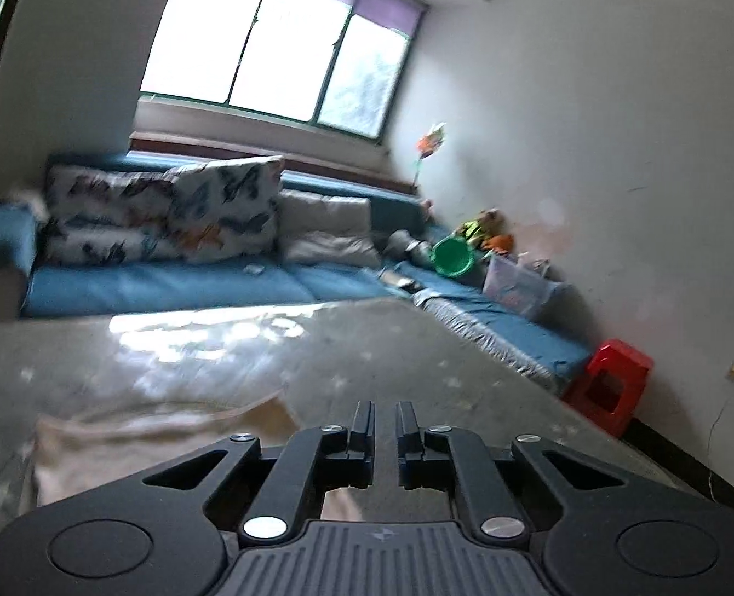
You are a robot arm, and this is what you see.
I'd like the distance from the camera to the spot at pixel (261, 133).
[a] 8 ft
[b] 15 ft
[a] 8 ft
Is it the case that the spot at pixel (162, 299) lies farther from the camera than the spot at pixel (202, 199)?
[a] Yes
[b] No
[b] No
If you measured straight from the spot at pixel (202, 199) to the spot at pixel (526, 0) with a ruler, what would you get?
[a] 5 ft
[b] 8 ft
[b] 8 ft
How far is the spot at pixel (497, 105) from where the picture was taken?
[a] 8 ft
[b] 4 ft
[a] 8 ft
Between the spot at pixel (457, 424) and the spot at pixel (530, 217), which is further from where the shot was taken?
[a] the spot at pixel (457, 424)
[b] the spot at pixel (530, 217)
[b] the spot at pixel (530, 217)
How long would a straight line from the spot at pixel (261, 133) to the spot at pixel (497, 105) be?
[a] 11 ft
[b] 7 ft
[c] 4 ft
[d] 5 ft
[d] 5 ft
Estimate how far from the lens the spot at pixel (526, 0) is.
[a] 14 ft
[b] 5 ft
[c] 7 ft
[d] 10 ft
[c] 7 ft
